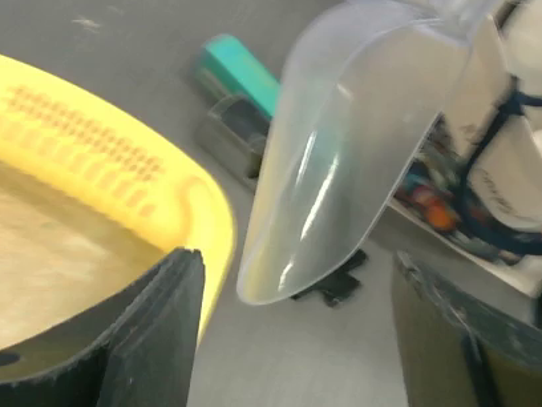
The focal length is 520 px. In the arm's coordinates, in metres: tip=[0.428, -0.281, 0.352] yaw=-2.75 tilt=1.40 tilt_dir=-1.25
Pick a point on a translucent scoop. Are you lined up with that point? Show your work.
Translucent scoop: at (343, 109)
Where the gripper would land if lowered vertically: (145, 406)
Error right in the picture: about 0.012 m
Error up in the picture: about 0.051 m
Picture right, in the arm's axes = (cos(yaw), sin(yaw)) = (cos(-2.75), sin(-2.75)) = (-0.924, -0.382)
Picture up, in the arm's axes = (-sin(yaw), cos(yaw)) = (0.382, -0.924)
Move = error right * picture right + error up * picture up = 0.012 * (-0.924, -0.382) + 0.051 * (0.382, -0.924) = (0.008, -0.052) m
Goal = tip + move = (0.428, -0.281) + (0.008, -0.052) = (0.436, -0.333) m
Distance to move = sqrt(0.008^2 + (-0.052)^2) = 0.053 m
Lined up (within 0.02 m)? 0.053 >= 0.02, so no
